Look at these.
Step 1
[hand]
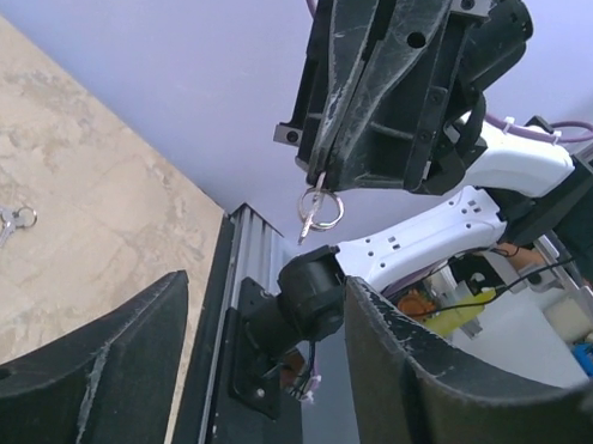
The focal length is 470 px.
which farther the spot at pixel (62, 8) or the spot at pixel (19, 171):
The spot at pixel (62, 8)
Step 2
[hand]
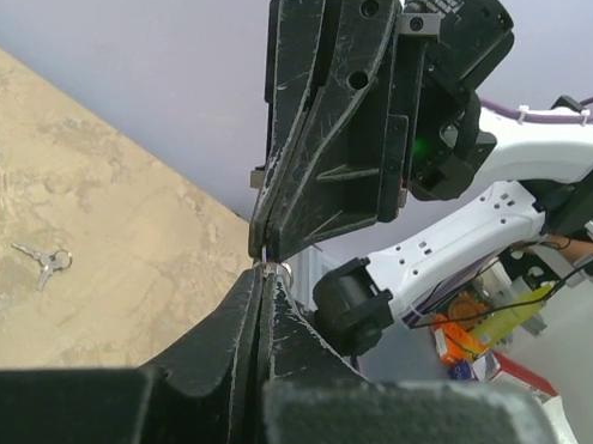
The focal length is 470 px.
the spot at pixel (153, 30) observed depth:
26.5in
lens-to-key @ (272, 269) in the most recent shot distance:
6.1in
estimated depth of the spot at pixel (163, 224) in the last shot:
24.0in
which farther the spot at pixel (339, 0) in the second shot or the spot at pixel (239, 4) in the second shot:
The spot at pixel (239, 4) in the second shot
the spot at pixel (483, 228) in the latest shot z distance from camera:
19.9in
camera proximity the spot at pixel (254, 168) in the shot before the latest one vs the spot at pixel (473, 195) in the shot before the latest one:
The spot at pixel (473, 195) in the shot before the latest one
